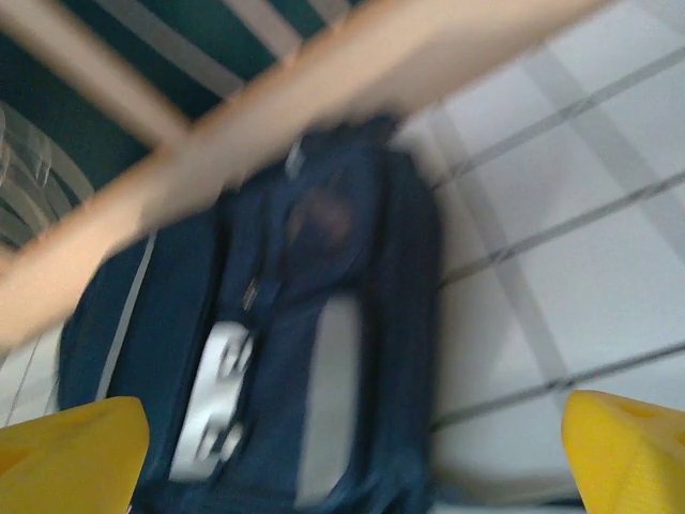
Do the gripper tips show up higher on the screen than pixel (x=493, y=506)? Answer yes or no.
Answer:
yes
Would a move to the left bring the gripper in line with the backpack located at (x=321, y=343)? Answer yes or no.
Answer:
yes
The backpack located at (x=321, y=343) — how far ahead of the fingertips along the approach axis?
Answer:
14.4 cm
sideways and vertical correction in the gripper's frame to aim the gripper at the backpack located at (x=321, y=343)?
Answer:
left 1.5 cm; down 9.0 cm
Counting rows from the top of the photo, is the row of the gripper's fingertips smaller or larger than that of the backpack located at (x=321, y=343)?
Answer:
larger
